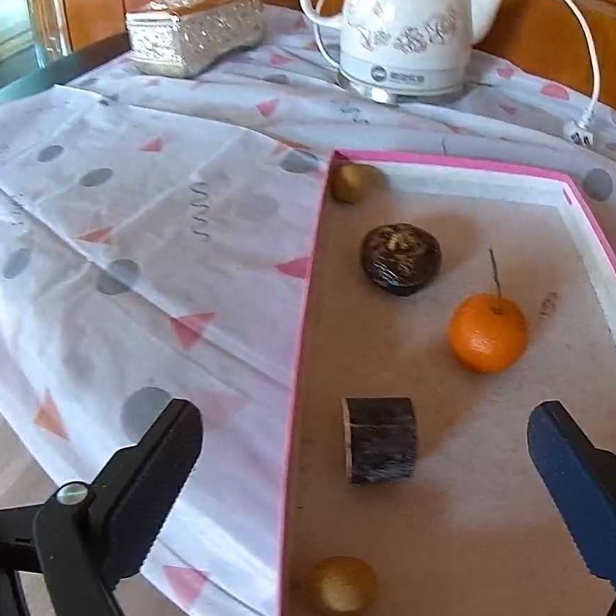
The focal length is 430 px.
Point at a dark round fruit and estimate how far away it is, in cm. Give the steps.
Position in the image: (401, 258)
Edge pixels: (359, 260), (442, 260)
Size in pixels = 442 - 359 = 83 px
Physical size ≈ 4.7 cm
Depth = focal length × physical size / size in pixels = 430 × 4.7 / 83 = 24.3 cm
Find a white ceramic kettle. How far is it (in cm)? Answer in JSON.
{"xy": [403, 20], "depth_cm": 37.4}
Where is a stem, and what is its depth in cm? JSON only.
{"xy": [496, 279], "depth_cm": 26.0}
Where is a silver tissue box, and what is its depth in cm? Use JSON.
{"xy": [196, 28], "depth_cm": 44.6}
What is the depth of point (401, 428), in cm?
15.7
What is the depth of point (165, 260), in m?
0.259
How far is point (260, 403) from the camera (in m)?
0.199
